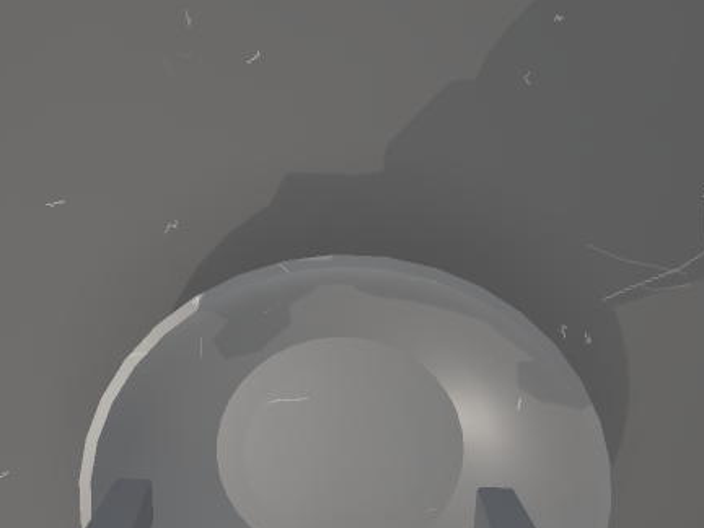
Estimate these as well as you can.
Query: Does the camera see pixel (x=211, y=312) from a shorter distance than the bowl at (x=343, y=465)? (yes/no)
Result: yes
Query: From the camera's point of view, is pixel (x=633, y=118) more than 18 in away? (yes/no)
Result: no
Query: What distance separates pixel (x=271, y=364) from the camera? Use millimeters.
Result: about 222 mm
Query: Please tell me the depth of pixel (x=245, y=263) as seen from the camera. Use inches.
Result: about 8.6 in
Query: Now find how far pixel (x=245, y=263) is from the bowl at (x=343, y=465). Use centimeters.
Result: about 7.0 cm
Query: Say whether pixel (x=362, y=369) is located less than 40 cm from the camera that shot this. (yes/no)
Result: yes
